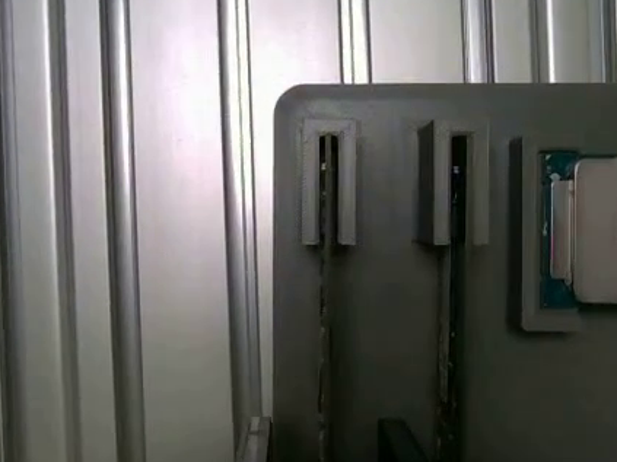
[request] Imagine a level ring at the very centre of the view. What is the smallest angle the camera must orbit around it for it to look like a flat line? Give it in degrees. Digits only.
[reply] 89
